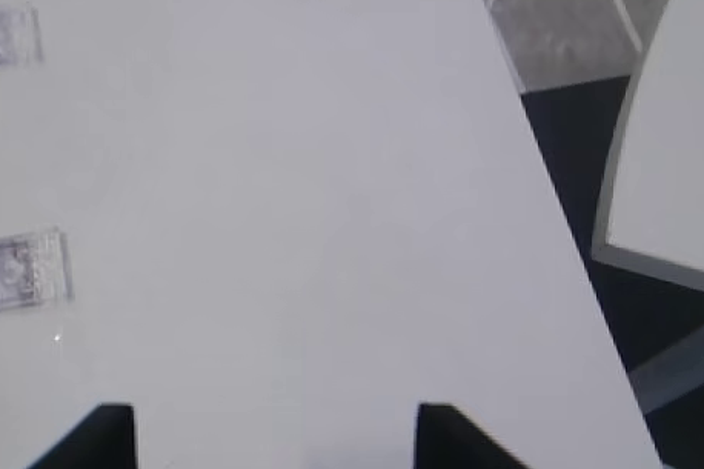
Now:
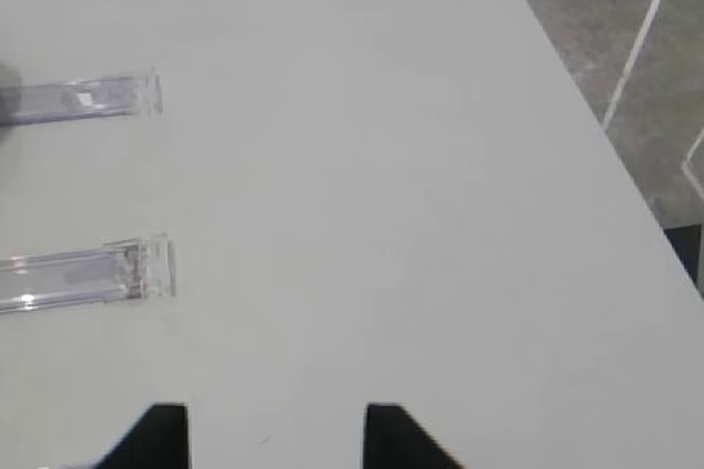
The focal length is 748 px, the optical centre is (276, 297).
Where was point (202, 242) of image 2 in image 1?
[98, 234]
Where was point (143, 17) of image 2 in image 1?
out of view
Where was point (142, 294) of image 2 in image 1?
[36, 300]
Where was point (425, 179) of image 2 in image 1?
[334, 154]
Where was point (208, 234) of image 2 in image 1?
[105, 224]
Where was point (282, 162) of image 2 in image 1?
[182, 131]
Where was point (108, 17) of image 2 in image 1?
out of view
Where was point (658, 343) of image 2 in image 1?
[548, 345]
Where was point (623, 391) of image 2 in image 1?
[512, 396]
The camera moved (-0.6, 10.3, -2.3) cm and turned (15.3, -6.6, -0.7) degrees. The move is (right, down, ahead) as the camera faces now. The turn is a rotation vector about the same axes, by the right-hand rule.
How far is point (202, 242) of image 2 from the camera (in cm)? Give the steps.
Match in image 1: (98, 234)
Lens distortion: small
Corrected for the turn = (98, 234) rotated by (-15.3, 6.6, 0.7) degrees = (185, 433)
Disparity in y = 433 − 242 = 191 px
Pixels from centre = 433 − 297 = 136 px
Depth = (focal length × move down − pixels from centre × move ahead) ÷ disparity = (748 × 10.3 − 136 × (-2.3)) ÷ 191 = (7704.4 − (-312.8)) ÷ 191 = 8017.2 ÷ 191 = 42.0 cm
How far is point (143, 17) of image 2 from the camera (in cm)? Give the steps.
Match in image 1: out of view, so can't triangulate
Estimated depth ≈ 53.8 cm
